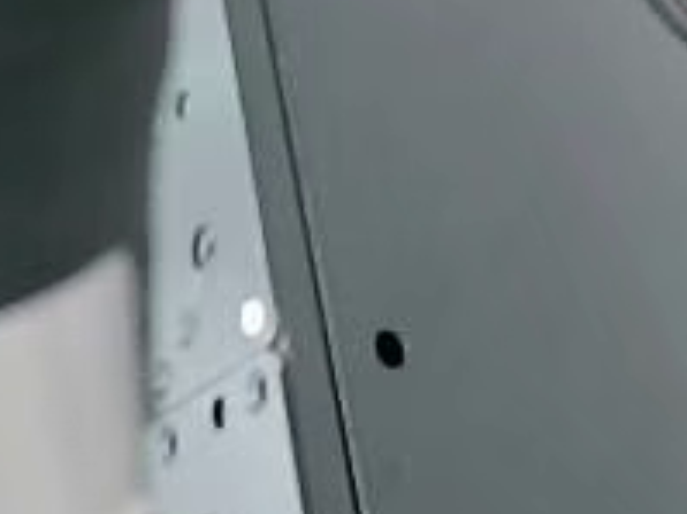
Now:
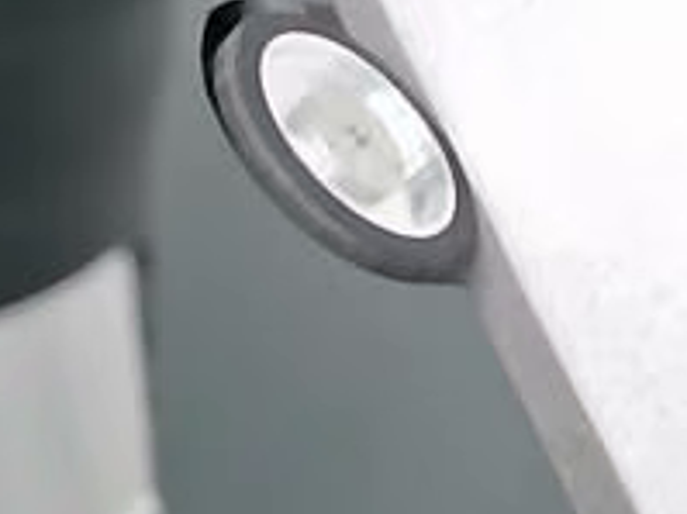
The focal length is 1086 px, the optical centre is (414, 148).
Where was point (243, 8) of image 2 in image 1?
out of view
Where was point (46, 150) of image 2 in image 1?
on the gripper
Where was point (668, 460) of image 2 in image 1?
out of view
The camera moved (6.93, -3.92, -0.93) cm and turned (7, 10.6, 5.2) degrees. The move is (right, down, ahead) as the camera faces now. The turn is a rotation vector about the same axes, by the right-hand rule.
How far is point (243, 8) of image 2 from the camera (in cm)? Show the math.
In image 1: out of view, so can't triangulate
Depth ≈ 61.9 cm
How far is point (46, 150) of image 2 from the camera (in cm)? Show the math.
In image 1: it moves with the camera, so can't triangulate
Depth ≈ 7.2 cm
